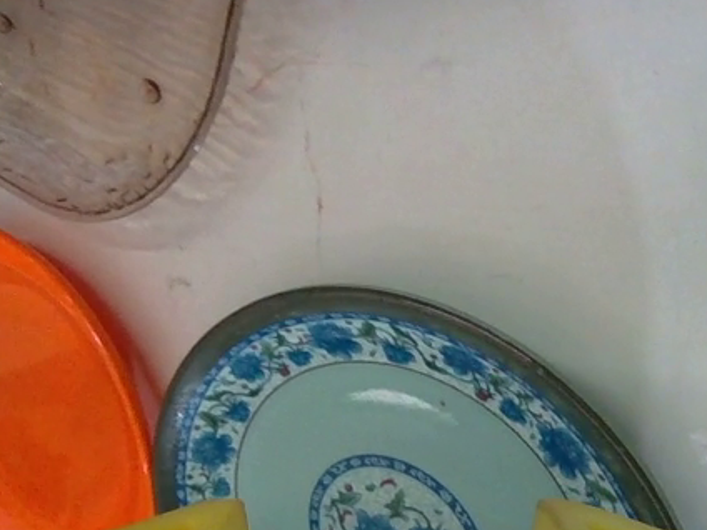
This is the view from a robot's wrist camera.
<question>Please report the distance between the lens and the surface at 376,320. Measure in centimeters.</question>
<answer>roughly 15.2 cm</answer>
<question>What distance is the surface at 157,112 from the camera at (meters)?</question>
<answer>roughly 0.187 m</answer>
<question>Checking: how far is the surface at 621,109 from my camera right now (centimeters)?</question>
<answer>roughly 12.5 cm</answer>
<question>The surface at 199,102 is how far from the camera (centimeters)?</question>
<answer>roughly 17.8 cm</answer>
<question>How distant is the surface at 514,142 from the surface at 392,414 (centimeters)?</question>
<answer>roughly 7.3 cm</answer>
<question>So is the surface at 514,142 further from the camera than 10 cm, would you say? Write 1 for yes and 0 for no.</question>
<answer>1</answer>
